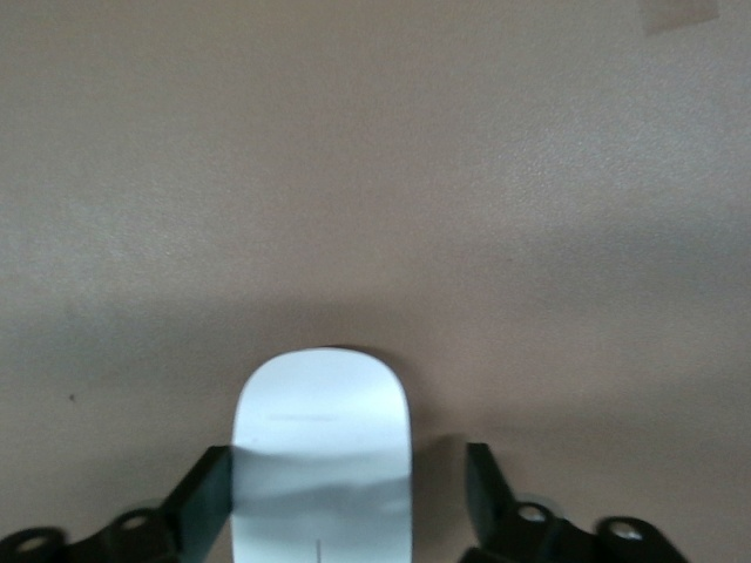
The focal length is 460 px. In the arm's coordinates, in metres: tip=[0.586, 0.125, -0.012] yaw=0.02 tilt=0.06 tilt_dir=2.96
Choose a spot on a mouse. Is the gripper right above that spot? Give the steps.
Mouse: pixel (324, 434)
Going straight down, the gripper lands at: (350, 458)
Gap right in the picture ≈ -0.004 m
Gap up in the picture ≈ 0.019 m
Picture right, in the arm's axes = (cos(yaw), sin(yaw)) = (cos(0.02), sin(0.02)) = (1.000, 0.020)
Picture up, in the arm's axes = (-sin(yaw), cos(yaw)) = (-0.020, 1.000)
Move = gap right × picture right + gap up × picture up = -0.004 × (1.000, 0.020) + 0.019 × (-0.020, 1.000) = (-0.004, 0.019) m
Target = tip + move = (0.586, 0.125) + (-0.004, 0.019) = (0.582, 0.144) m
Distance to move = √((-0.004)² + 0.019²) = 0.019 m
Lined up (within 0.02 m)? 0.019 < 0.02, so yes
